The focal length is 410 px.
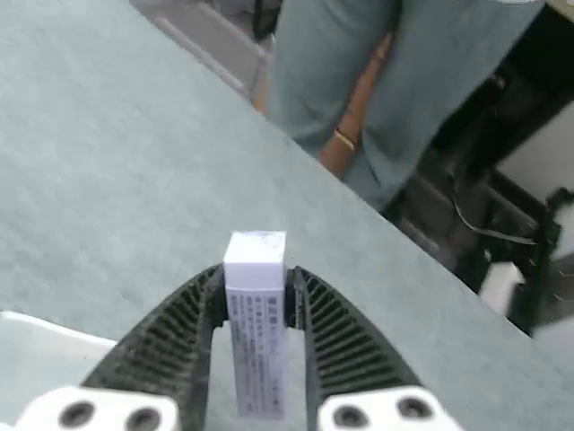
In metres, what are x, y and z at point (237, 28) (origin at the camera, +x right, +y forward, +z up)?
(-0.170, 1.540, 0.685)

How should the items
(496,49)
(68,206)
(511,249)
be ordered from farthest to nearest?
(511,249), (496,49), (68,206)

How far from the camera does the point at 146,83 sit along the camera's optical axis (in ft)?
1.550

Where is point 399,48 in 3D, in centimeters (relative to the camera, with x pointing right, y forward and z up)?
(17.7, 62.2, 24.7)

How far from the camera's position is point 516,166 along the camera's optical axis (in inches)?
52.64

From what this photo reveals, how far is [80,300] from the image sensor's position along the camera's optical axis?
0.337 meters

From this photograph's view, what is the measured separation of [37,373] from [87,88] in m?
0.292

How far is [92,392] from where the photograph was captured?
75 millimetres

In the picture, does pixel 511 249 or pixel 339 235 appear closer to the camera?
pixel 339 235

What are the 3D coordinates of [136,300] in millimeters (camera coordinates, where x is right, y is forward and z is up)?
(-124, 350, -76)

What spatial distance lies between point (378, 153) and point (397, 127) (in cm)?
8.7

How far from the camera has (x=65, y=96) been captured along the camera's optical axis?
0.433 metres

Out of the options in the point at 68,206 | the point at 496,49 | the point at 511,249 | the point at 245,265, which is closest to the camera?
the point at 245,265

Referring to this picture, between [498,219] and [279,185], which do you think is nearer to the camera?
[279,185]

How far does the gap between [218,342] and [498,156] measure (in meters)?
1.196

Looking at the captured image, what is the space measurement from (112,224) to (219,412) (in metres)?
0.188

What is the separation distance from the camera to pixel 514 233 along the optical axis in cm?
133.2

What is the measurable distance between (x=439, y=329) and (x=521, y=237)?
1.013 metres

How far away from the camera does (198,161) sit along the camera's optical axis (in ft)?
1.442

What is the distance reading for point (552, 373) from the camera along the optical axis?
0.433 m

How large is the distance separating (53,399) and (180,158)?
14.94 inches

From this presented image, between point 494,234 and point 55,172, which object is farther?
point 494,234

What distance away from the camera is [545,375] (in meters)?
0.429
